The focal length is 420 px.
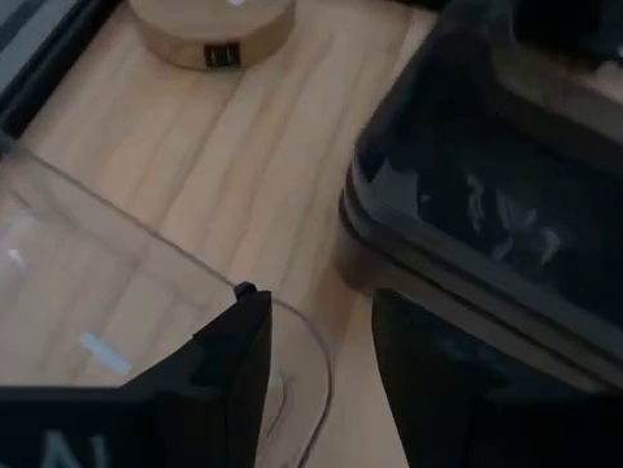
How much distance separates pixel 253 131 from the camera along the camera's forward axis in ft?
1.01

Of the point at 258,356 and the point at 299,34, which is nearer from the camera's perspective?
the point at 258,356

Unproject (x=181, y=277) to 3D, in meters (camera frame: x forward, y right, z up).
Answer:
(0.261, -0.083, -0.027)

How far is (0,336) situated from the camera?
234mm

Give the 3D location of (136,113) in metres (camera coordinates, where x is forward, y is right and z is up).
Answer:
(0.302, -0.128, 0.088)

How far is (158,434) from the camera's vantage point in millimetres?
33

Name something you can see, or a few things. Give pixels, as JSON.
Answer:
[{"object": "single clear basket", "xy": [68, 272]}, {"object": "smoky grey baskets", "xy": [522, 222]}]

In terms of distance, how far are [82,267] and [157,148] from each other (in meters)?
0.10

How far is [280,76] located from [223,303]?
183 millimetres

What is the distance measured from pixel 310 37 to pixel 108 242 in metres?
0.23

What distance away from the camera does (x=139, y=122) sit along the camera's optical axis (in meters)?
0.30

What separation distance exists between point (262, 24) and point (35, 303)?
23.6 cm

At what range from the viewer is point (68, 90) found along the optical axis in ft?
0.99

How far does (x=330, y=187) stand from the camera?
296mm

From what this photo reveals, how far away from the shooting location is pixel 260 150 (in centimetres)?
30.2

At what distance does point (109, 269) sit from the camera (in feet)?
0.84

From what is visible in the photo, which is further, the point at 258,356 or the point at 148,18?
the point at 148,18

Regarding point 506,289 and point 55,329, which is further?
point 55,329
